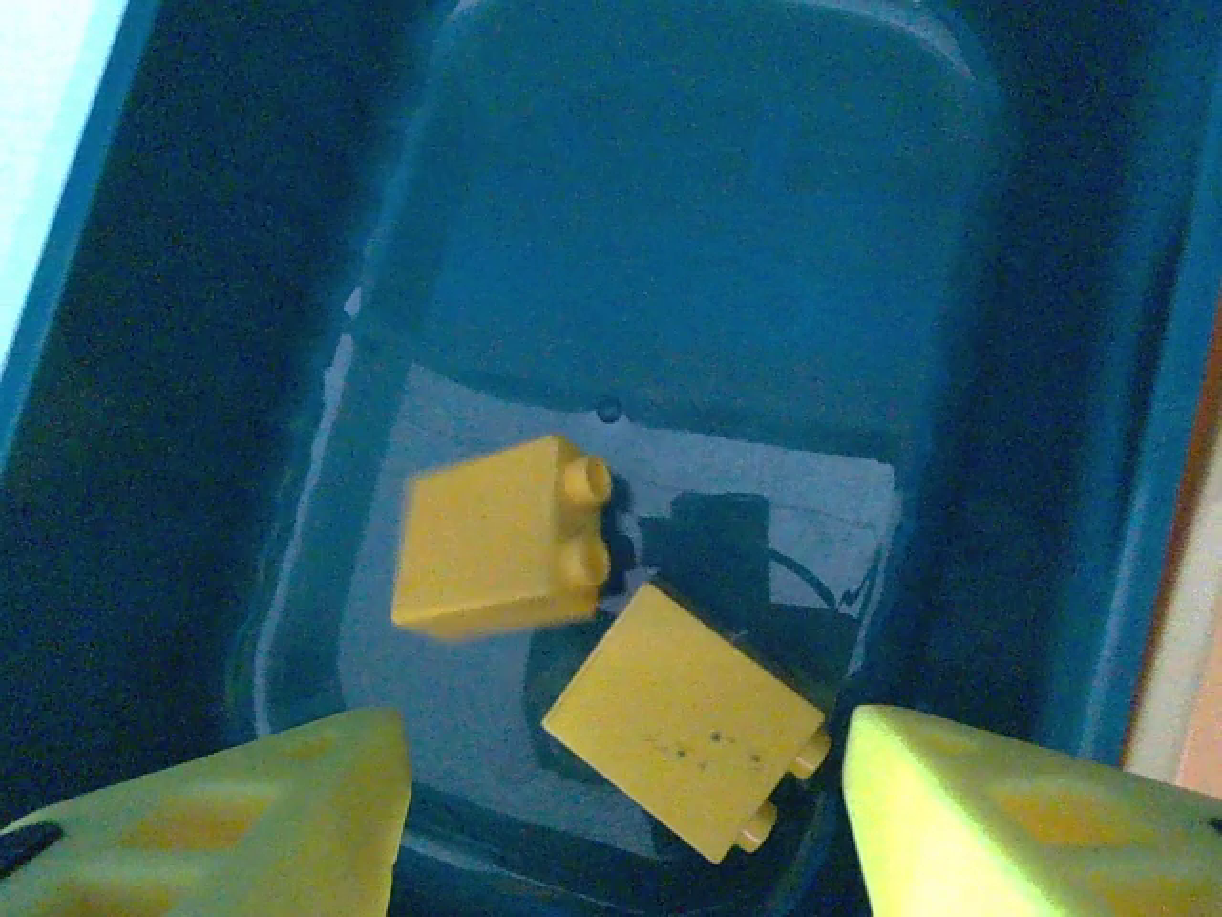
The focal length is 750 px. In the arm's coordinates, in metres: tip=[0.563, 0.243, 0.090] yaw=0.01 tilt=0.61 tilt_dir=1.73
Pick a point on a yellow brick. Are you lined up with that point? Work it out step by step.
Yellow brick: at (669, 707)
Spot straight below the gripper: (645, 697)
Offset right in the picture ≈ 0.004 m
Offset up in the picture ≈ -0.001 m
Picture right, in the arm's axes = (cos(yaw), sin(yaw)) = (cos(0.01), sin(0.01)) = (1.000, 0.010)
Picture up, in the arm's axes = (-sin(yaw), cos(yaw)) = (-0.010, 1.000)
Move = offset right · picture right + offset up · picture up = 0.004 · (1.000, 0.010) + (-0.001) · (-0.010, 1.000) = (0.004, -0.001) m
Target = tip + move = (0.563, 0.243) + (0.004, -0.001) = (0.567, 0.242) m
Length of the move = √(0.004² + (-0.001)²) = 0.004 m
Lined up (within 0.02 m)? 0.004 < 0.02, so yes
